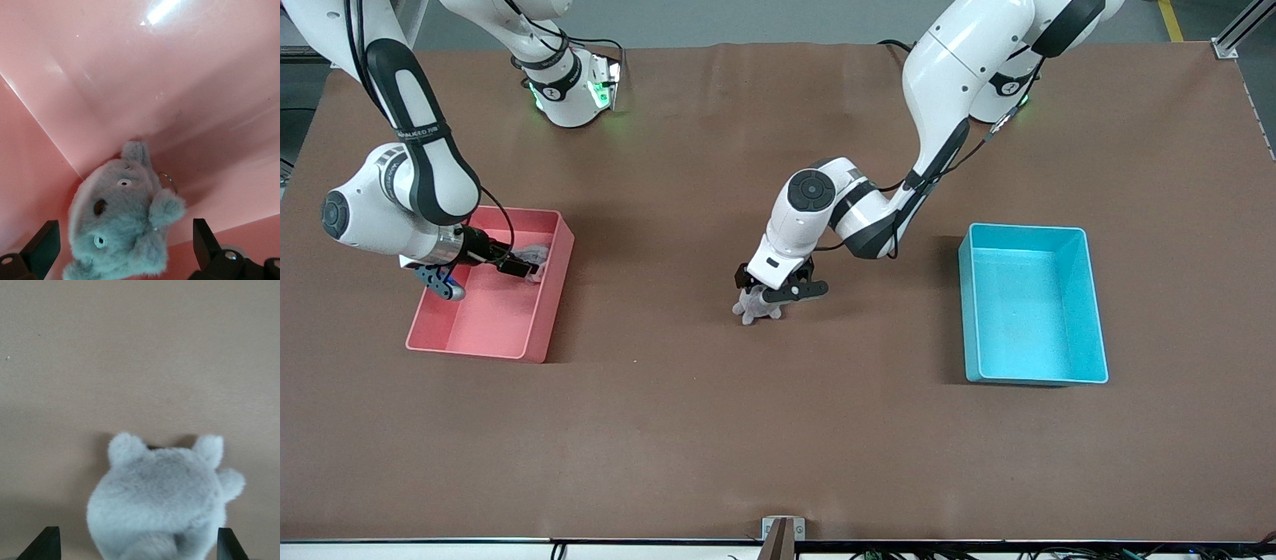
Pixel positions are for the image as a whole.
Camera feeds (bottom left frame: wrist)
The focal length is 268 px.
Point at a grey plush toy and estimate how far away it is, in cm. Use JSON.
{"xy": [160, 504], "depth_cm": 13.4}
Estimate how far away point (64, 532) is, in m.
0.193
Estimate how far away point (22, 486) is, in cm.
18.4
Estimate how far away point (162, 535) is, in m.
0.126
